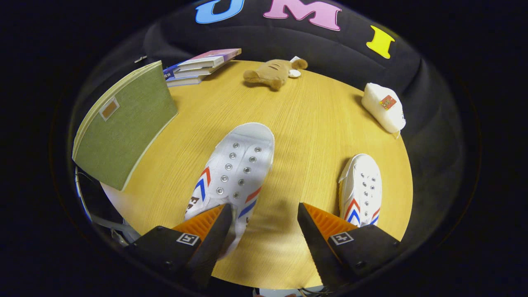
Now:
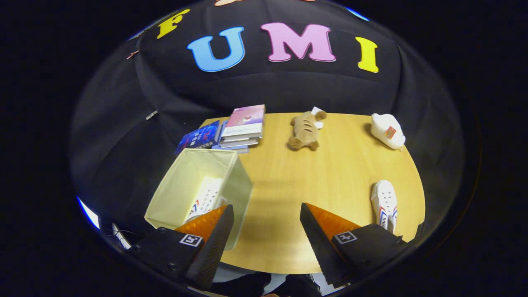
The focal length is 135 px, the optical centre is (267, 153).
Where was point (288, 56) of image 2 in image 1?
[285, 15]
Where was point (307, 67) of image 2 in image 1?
[304, 28]
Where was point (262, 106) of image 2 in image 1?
[238, 49]
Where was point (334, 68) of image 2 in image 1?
[336, 37]
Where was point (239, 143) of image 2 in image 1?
[192, 73]
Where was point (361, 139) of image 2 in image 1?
[347, 105]
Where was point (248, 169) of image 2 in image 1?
[184, 98]
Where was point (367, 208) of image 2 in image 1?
[328, 187]
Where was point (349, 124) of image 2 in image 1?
[336, 89]
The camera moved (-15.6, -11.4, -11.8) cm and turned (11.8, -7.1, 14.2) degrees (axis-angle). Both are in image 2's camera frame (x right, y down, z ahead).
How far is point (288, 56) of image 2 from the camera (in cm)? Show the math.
In image 1: (285, 15)
Lens distortion: too large to triangulate
Depth: about 50.5 cm
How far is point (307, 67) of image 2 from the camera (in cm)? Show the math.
In image 1: (304, 28)
Lens distortion: too large to triangulate
Depth: about 54.3 cm
